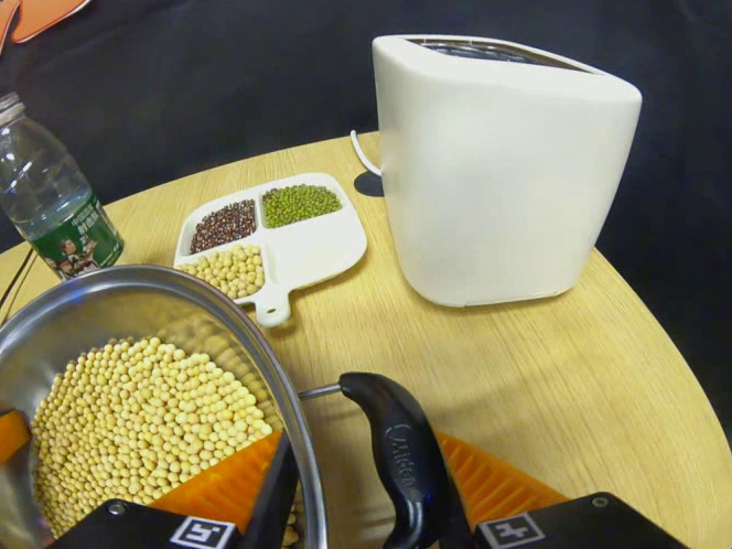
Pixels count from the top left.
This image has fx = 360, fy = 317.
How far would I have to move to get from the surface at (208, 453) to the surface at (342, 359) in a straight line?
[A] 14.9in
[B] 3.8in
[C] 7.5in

B

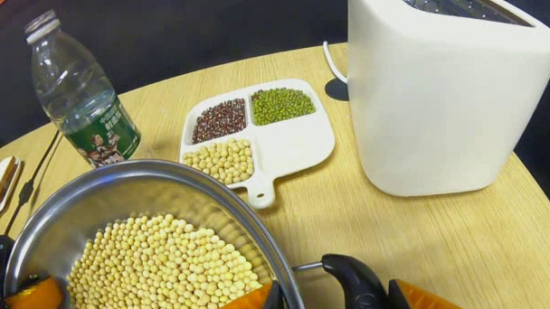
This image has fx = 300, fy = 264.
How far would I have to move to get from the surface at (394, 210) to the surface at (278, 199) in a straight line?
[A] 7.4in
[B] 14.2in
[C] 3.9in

C

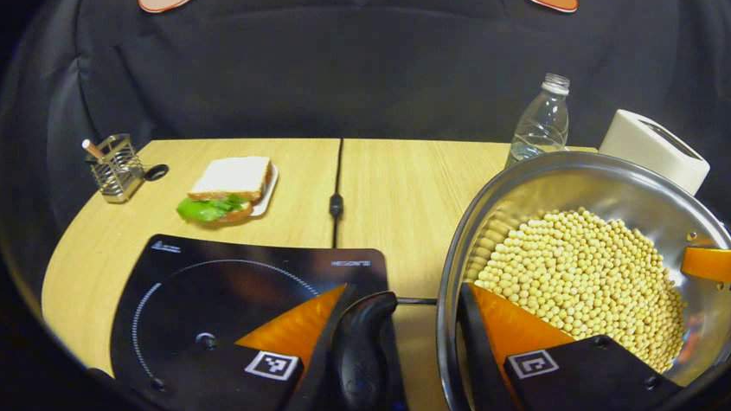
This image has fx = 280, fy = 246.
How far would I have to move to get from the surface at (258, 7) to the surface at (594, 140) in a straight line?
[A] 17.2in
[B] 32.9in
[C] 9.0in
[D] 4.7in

B

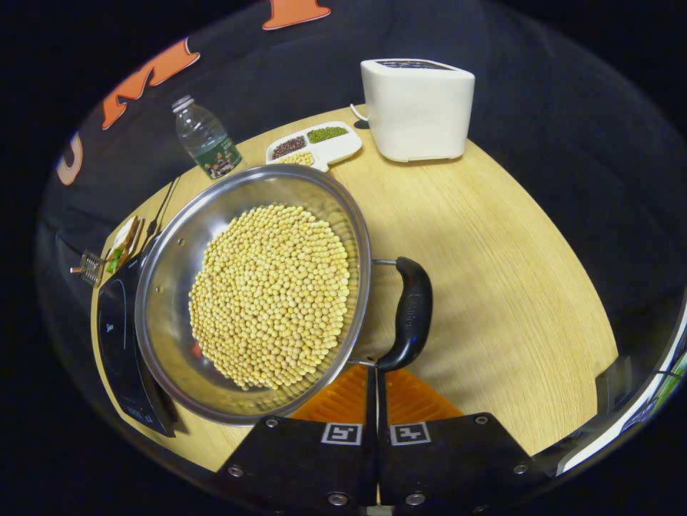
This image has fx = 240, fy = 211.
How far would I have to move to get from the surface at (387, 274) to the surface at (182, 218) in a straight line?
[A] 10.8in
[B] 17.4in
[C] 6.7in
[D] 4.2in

A

